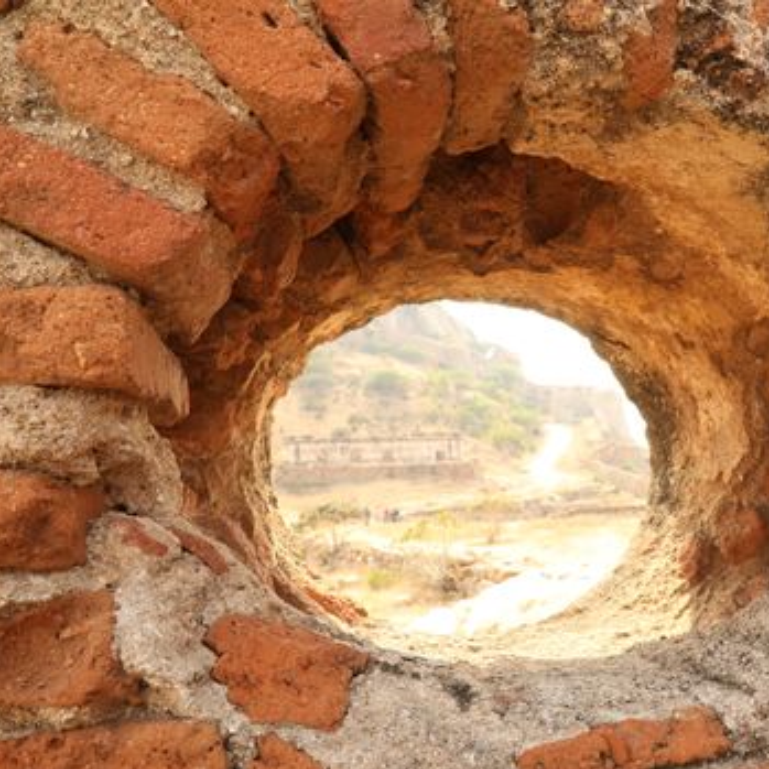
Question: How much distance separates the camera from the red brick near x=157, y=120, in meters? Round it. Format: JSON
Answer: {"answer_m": 0.70}

